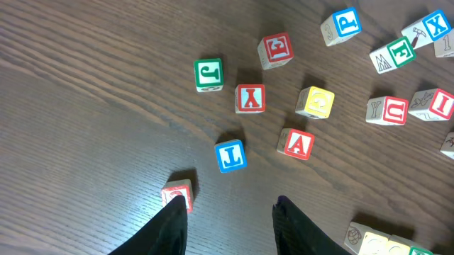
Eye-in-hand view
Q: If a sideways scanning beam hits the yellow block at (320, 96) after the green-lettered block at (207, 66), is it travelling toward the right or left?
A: right
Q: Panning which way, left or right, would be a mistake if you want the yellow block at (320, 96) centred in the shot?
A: left
